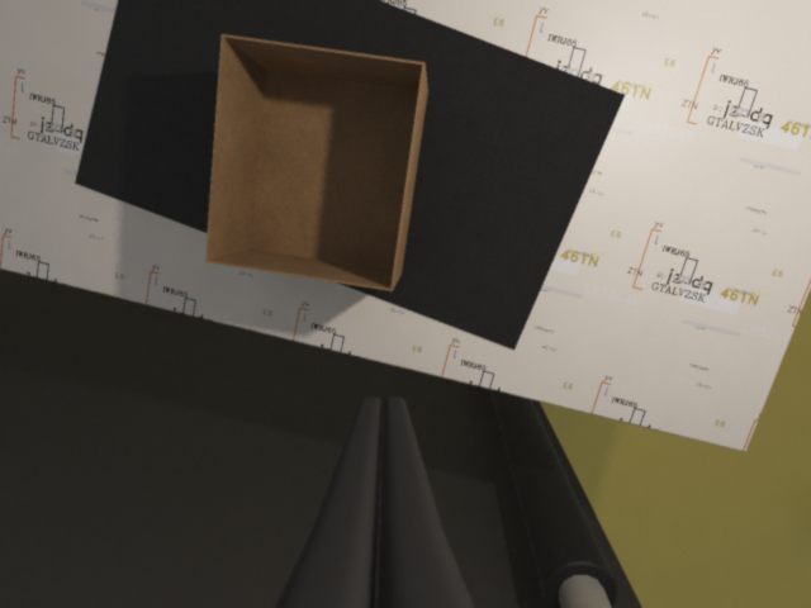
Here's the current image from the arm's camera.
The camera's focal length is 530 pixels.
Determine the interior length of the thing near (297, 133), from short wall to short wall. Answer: 19.9 cm
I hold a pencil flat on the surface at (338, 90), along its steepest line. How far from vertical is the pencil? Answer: 90°
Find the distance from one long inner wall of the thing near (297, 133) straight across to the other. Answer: 17.6 cm
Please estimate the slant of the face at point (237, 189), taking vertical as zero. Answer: 0°
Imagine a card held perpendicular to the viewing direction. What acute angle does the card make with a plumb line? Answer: 78°
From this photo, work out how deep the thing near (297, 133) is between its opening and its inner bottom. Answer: 12.0 cm
